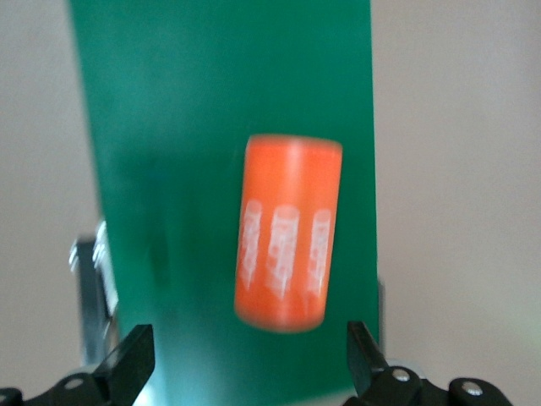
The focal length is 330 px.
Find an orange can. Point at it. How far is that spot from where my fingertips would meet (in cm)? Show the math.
Where the fingertips would meet: at (252, 330), depth ≈ 16.4 cm
Orange can: at (292, 171), depth ≈ 14.8 cm
Forward = object depth - fingertip depth = 14.8 - 16.4 = -1.6 cm
Right of the fingertips ≈ 1.9 cm
Down from the fingertips ≈ -7.8 cm
Straight-line distance = √(forward² + right² + down²) = √((-1.6)² + 1.9² + (-7.8)²) = 8.2 cm
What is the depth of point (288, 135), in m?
0.18
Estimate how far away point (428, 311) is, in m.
0.30
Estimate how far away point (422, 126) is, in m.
0.27
